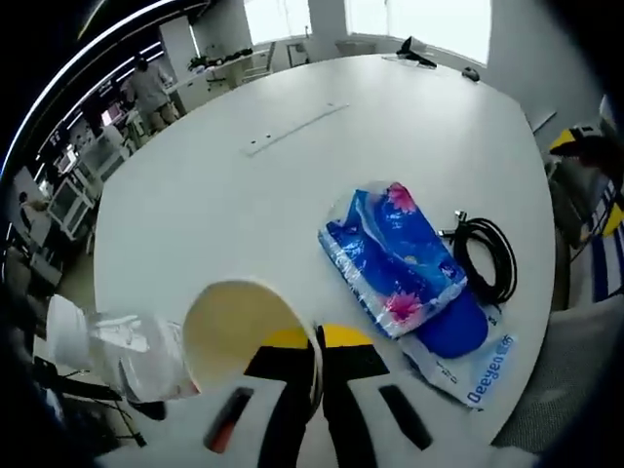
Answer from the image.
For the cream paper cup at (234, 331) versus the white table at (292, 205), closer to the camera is the cream paper cup.
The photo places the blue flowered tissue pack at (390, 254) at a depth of 17 cm.
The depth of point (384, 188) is 21 cm.
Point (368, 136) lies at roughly 35 cm from the camera.
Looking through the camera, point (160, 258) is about 24 cm away.
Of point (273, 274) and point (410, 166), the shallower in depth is point (273, 274).
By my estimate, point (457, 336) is 15 cm from the camera.
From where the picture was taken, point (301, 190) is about 28 cm away.
